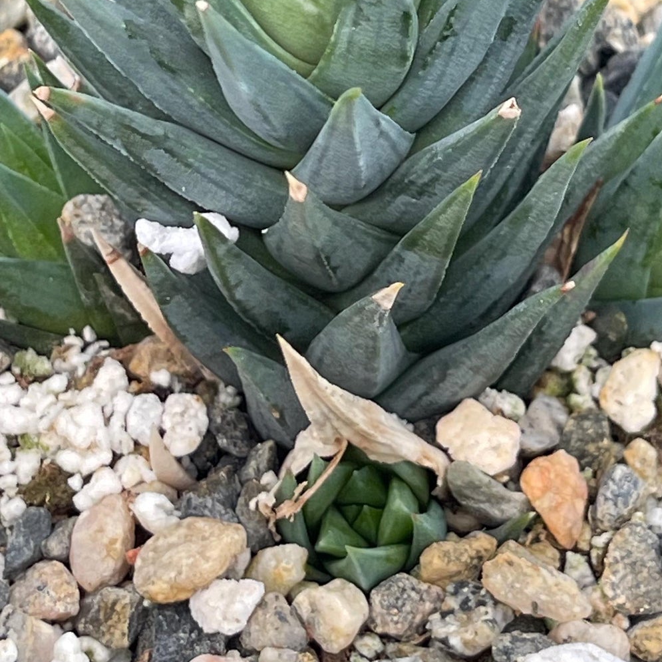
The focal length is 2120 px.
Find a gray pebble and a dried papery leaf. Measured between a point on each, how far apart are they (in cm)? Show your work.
Gray pebble: pixel (484, 495), depth ≈ 20.2 cm
Dried papery leaf: pixel (358, 419), depth ≈ 19.2 cm
Offset in the image plane ≈ 1.4 cm
Depth offset = 20.2 − 19.2 = 1.0 cm
Straight-line distance = √(offset in the image plane² + depth offset²) = √(1.4² + 1.0²) = 1.7 cm
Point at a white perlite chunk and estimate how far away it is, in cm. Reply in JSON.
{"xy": [181, 242], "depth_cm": 19.3}
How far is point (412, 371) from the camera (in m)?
0.203
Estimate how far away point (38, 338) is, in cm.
21.6
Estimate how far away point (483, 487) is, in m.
0.201
